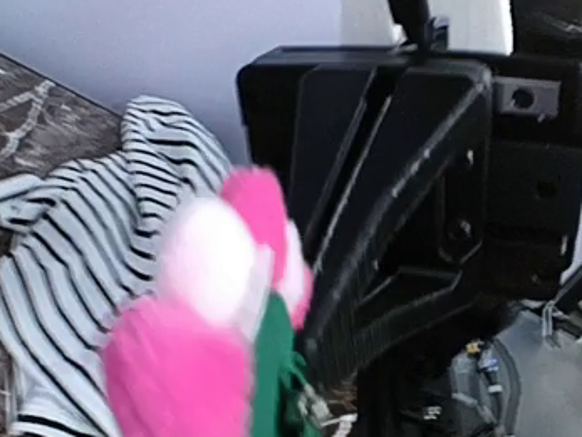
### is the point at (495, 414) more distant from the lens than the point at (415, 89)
yep

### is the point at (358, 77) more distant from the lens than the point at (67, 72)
nope

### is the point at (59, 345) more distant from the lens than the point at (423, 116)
yep

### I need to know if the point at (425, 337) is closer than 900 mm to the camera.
yep

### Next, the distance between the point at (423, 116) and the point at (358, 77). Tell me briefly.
approx 22 mm

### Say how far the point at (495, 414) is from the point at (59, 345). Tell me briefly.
430 mm or so.

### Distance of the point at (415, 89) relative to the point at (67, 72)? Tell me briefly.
Roughly 646 mm.

